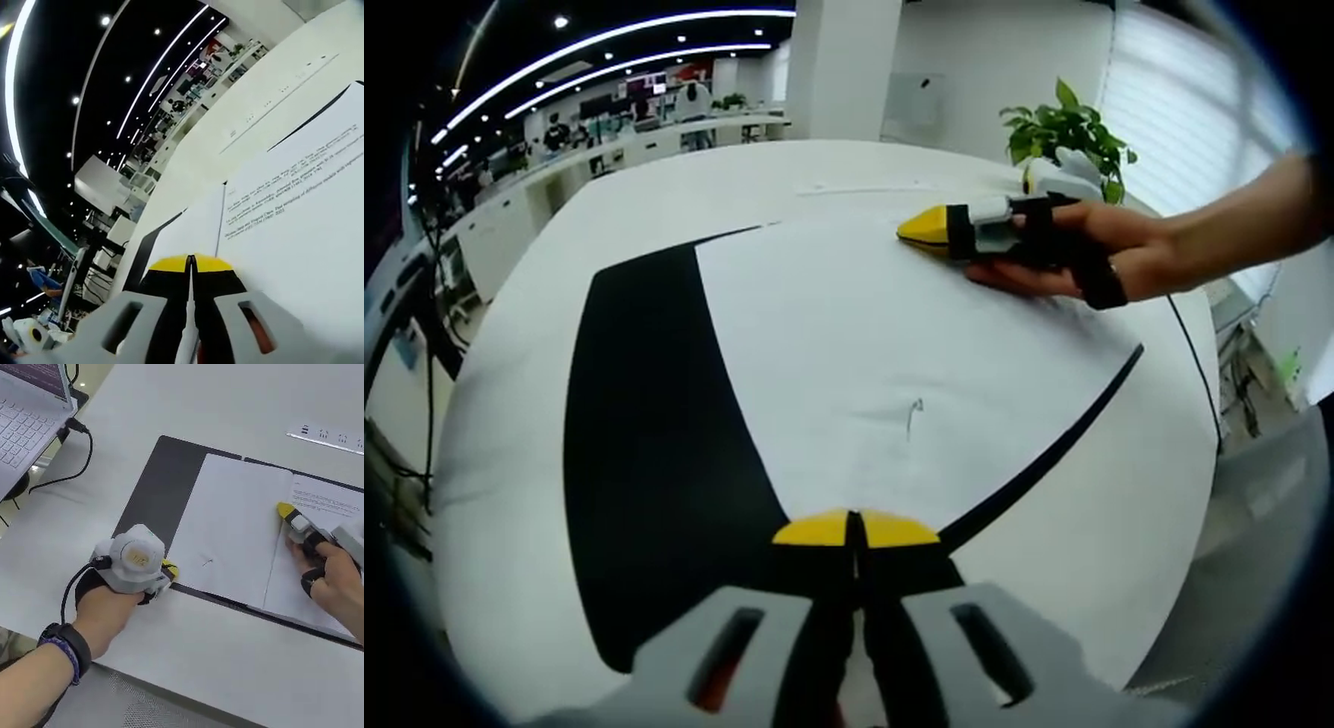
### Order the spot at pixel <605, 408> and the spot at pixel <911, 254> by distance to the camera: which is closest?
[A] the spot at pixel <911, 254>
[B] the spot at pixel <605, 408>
B

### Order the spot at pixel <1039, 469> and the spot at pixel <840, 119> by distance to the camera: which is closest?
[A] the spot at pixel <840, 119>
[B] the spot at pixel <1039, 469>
B

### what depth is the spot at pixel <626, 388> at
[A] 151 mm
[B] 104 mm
A

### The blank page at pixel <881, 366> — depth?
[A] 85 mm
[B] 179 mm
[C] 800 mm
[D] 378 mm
B

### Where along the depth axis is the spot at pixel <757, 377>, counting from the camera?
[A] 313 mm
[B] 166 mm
B

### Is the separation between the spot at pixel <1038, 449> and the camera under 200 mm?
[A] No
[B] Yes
B

